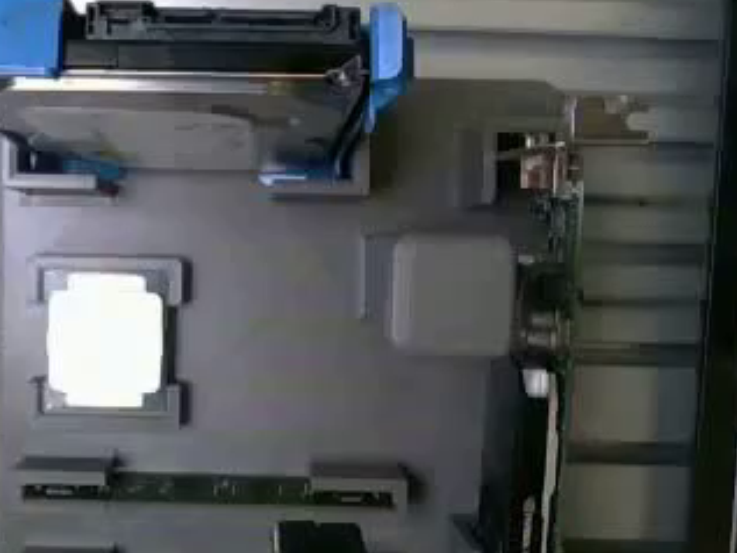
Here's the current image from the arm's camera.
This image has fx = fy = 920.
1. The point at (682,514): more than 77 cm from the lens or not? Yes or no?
No
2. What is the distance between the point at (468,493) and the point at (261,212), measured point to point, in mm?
Approx. 134 mm
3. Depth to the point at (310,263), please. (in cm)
Approx. 35.0 cm
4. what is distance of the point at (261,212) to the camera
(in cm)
Approx. 34.7 cm
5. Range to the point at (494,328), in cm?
Approx. 21.8 cm
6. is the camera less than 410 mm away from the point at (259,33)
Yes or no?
Yes
